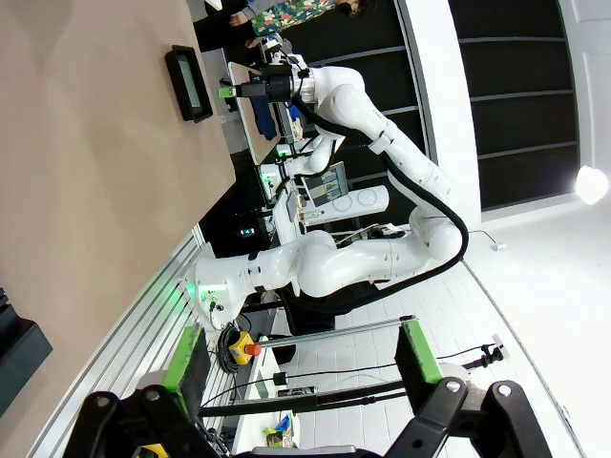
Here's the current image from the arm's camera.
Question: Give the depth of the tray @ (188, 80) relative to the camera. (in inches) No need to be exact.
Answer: 29 in

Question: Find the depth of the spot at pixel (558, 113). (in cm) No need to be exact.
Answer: 436 cm

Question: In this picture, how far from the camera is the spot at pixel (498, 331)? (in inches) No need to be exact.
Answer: 113 in

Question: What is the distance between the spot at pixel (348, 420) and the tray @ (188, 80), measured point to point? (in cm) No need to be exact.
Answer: 262 cm

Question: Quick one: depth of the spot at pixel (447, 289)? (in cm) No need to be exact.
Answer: 374 cm

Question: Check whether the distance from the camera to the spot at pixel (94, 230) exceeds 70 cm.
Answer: nope

